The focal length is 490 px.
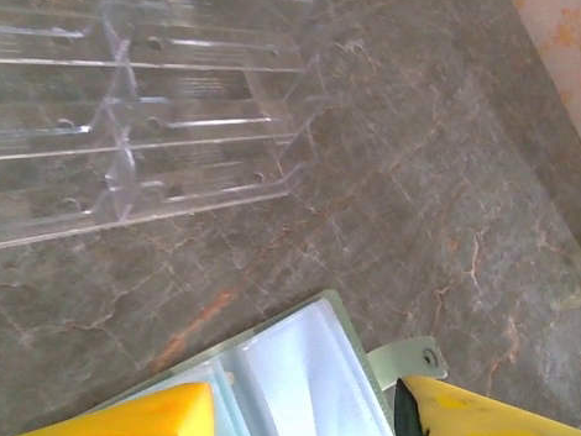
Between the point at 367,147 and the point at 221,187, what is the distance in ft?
0.404

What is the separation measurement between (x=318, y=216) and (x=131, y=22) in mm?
144

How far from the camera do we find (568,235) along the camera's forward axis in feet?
1.519

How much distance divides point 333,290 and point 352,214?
5.5 cm

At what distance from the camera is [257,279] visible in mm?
244

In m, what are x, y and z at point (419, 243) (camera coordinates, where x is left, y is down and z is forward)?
(-0.087, 0.018, 0.327)

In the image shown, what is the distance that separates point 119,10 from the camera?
0.825 feet

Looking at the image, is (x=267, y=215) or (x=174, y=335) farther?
(x=267, y=215)

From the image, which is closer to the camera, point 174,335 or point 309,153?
point 174,335

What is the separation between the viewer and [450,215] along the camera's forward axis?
360 mm

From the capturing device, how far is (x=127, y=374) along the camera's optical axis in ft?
0.633

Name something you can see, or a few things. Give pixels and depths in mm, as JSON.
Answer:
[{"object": "card holder", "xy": [292, 377], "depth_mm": 220}]

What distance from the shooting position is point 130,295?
0.205 metres

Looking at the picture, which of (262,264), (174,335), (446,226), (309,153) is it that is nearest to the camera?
(174,335)

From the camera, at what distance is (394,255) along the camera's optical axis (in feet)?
1.015

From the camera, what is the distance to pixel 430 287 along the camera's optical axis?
31.9 centimetres

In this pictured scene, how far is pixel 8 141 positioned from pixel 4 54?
0.135 feet

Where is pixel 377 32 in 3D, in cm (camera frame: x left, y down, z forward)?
(-7.0, -14.9, 39.1)
